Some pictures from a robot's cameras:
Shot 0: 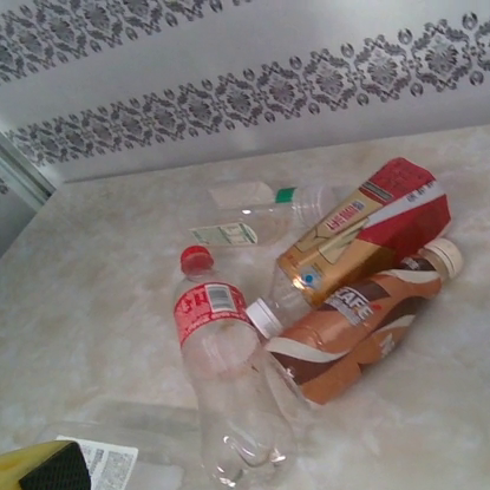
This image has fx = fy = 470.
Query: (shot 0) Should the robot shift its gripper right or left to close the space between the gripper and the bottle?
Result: Right
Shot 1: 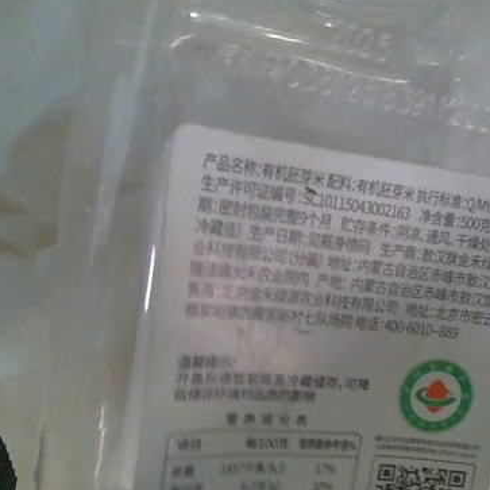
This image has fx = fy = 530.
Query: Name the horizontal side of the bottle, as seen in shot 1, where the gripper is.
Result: Left
